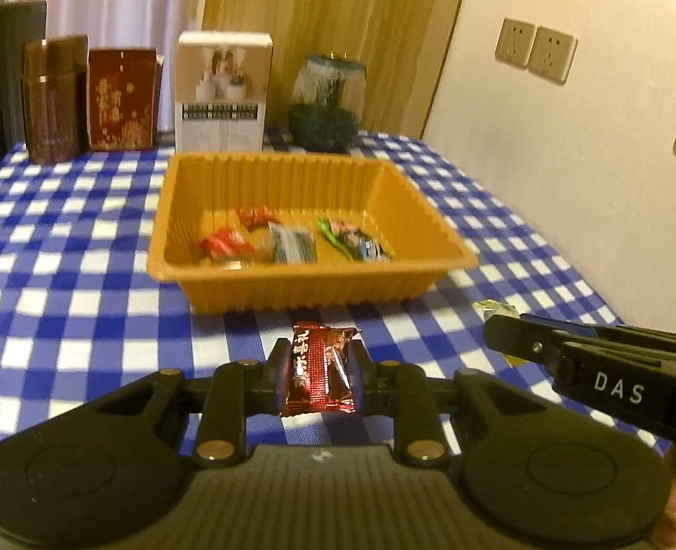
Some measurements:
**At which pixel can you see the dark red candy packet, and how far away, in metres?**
(317, 370), 0.146 m

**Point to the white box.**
(222, 95)

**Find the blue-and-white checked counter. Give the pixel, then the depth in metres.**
(66, 302), 0.246 m

